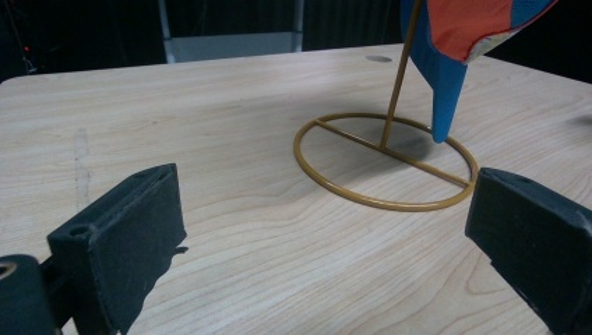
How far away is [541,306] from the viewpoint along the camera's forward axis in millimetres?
68

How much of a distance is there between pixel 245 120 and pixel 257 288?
0.20 m

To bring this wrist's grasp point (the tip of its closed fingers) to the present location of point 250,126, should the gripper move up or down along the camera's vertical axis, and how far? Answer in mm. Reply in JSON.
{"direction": "up", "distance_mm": 49}

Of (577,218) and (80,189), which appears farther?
(80,189)

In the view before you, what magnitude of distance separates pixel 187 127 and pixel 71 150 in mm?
96

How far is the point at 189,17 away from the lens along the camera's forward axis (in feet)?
5.65

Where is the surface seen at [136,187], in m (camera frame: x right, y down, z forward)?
(-0.040, 0.005, 0.075)

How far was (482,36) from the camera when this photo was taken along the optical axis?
0.17 meters

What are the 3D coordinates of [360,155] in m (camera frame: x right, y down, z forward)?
(0.057, -0.011, 0.268)

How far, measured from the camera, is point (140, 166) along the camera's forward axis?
23.8 cm

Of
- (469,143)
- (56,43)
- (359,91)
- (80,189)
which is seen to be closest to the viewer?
(80,189)

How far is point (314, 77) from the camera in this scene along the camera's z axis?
450mm

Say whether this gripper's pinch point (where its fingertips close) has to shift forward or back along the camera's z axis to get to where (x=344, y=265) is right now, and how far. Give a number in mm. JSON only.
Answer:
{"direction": "forward", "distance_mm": 55}

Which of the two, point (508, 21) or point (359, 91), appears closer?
point (508, 21)

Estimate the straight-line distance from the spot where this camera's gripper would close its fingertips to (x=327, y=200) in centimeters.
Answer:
10.4

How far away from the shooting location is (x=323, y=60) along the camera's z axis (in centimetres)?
53.3

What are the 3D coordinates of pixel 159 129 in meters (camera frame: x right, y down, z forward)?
(-0.131, -0.037, 0.290)

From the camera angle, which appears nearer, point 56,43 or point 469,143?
point 469,143

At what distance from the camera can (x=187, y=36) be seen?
1583 mm

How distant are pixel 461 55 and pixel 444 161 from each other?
4.45 inches

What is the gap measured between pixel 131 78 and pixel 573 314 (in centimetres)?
46.4

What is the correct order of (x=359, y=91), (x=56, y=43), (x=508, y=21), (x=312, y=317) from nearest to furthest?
(x=312, y=317) < (x=508, y=21) < (x=359, y=91) < (x=56, y=43)

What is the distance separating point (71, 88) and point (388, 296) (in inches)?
16.34

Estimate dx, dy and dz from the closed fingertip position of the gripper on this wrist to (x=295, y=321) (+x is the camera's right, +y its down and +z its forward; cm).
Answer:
(-1.0, 6.4, 2.8)

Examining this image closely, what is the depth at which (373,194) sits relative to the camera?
22.2 cm

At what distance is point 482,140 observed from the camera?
30.8 cm

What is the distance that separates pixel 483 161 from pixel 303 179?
0.17 m
